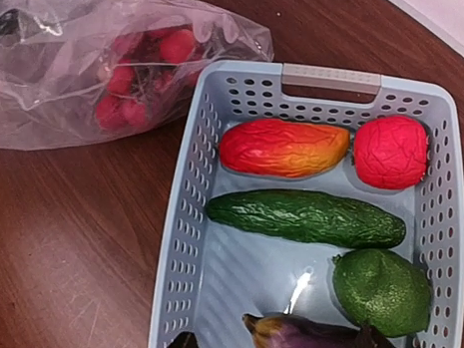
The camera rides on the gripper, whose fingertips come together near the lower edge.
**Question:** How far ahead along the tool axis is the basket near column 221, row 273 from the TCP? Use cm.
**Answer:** It's 16.0 centimeters.

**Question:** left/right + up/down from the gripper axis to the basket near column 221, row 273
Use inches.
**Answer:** Move 1.8 inches to the left and 4.5 inches down.

